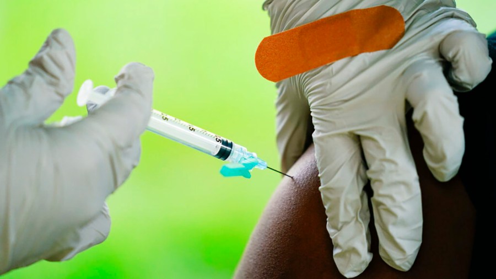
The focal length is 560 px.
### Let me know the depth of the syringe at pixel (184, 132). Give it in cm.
28.3 centimeters

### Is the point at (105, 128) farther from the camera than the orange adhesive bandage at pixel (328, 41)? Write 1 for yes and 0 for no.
0

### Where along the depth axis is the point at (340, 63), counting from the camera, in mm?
265 millimeters

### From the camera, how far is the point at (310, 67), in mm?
273 millimeters

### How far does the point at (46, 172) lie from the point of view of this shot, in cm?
20.6 centimeters

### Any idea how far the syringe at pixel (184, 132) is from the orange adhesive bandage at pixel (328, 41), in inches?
3.3 inches

